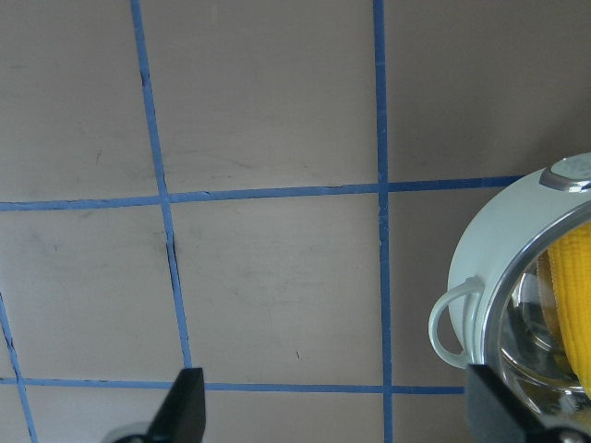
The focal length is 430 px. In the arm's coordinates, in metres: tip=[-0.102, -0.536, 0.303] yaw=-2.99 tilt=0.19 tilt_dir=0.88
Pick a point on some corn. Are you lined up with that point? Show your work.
Corn: at (569, 253)
Spot straight below the gripper: (350, 212)
Error right in the image ≈ 0.178 m
Error up in the image ≈ -0.011 m
Image right, in the arm's axes = (cos(yaw), sin(yaw)) = (cos(-2.99), sin(-2.99)) = (-0.989, -0.151)
Image up, in the arm's axes = (-sin(yaw), cos(yaw)) = (0.151, -0.989)
Move = error right * image right + error up * image up = 0.178 * (-0.989, -0.151) + (-0.011) * (0.151, -0.989) = (-0.178, -0.016) m
New position = tip + move = (-0.102, -0.536) + (-0.178, -0.016) = (-0.280, -0.552) m
Distance to move = sqrt((-0.178)^2 + (-0.016)^2) = 0.179 m
Lined up (within 0.02 m)? 0.179 >= 0.02, so no
